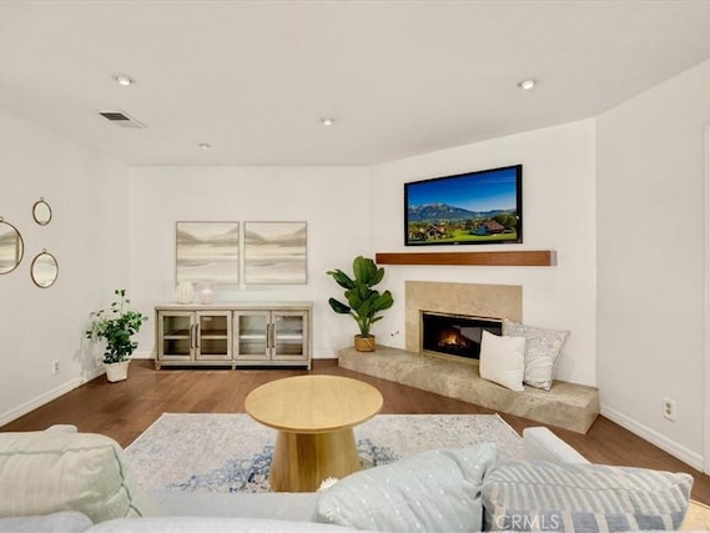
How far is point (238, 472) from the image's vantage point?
2.12 meters

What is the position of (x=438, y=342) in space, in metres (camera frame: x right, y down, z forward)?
(0.93, 0.85, 3.94)

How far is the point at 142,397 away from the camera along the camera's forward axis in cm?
327

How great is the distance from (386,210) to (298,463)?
10.2 ft

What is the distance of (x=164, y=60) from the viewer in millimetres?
2084

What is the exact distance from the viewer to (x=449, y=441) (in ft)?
8.15

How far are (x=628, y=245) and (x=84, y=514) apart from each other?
3303 millimetres

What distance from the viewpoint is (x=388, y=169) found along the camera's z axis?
4.29 meters

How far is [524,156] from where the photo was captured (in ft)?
10.8

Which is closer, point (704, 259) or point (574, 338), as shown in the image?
point (704, 259)

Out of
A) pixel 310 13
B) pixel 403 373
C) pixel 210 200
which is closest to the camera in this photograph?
pixel 310 13

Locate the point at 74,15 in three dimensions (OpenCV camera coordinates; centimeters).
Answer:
(-136, -122, 170)

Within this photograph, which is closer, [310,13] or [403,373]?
[310,13]

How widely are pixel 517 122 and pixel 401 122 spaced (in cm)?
100

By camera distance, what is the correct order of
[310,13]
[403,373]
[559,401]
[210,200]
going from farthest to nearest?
1. [210,200]
2. [403,373]
3. [559,401]
4. [310,13]

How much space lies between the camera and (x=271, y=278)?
4.49m

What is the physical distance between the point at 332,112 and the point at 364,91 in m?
0.44

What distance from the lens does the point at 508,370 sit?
2.94 meters

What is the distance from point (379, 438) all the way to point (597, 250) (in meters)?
2.36

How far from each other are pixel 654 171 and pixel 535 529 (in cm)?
270

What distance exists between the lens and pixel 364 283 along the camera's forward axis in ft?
13.4

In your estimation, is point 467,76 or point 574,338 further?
point 574,338

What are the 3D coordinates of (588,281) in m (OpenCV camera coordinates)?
(1.99, 0.13, 3.00)
